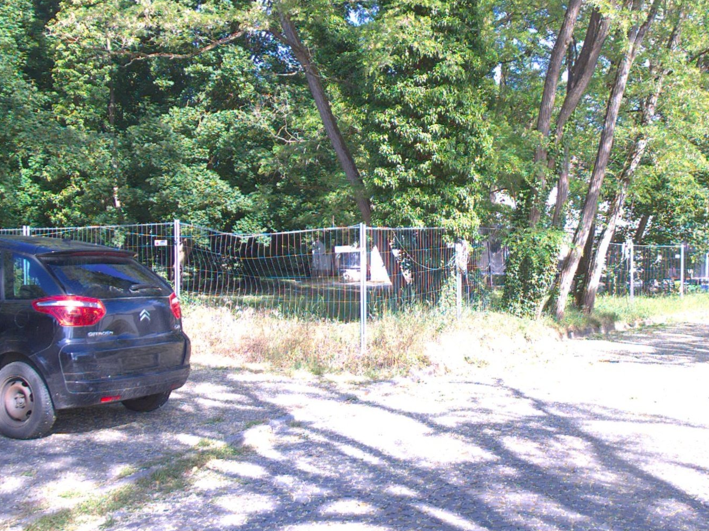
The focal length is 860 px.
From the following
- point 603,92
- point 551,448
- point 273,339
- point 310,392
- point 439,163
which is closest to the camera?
point 551,448

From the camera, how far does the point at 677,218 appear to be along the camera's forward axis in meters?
27.6

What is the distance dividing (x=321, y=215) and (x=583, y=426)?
21164 millimetres

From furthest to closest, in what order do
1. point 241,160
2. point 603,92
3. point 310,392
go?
point 241,160 → point 603,92 → point 310,392

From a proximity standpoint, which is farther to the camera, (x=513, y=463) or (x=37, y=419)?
(x=37, y=419)

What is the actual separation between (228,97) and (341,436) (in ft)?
99.3

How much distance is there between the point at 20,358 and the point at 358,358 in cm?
559

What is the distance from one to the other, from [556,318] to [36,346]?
12.9 metres

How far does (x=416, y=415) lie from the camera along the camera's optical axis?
28.4 ft

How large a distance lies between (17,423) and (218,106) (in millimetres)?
29792

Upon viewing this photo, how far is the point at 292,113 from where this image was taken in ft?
107

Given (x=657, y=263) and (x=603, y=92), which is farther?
(x=657, y=263)

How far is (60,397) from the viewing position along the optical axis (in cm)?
734

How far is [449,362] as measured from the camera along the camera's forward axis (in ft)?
42.7

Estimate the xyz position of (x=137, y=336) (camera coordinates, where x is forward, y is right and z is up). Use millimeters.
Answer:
(7717, -1915, -600)

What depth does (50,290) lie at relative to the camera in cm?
749

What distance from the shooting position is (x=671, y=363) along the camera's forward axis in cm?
1344

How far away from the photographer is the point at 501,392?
33.8ft

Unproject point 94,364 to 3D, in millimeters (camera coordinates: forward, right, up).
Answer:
(7276, -2161, -788)

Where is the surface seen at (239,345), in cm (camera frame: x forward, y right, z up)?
(1343, -177, -118)

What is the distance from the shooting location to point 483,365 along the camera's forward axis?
1321cm

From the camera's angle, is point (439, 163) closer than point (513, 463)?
No

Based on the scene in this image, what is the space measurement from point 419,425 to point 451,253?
8.15m
